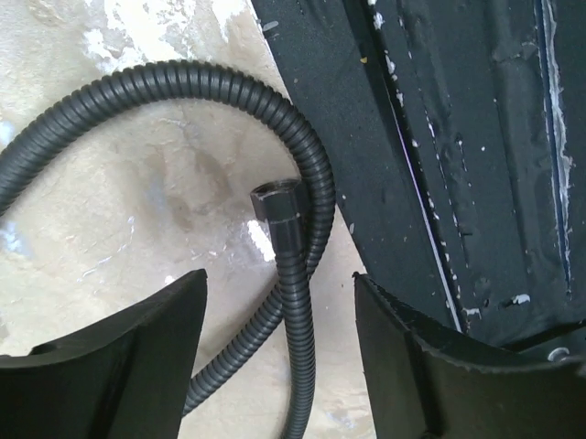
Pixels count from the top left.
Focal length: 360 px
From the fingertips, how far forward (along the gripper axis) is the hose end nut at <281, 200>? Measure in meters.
around 0.022 m
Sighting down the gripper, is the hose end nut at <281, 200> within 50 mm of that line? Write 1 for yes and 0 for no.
1
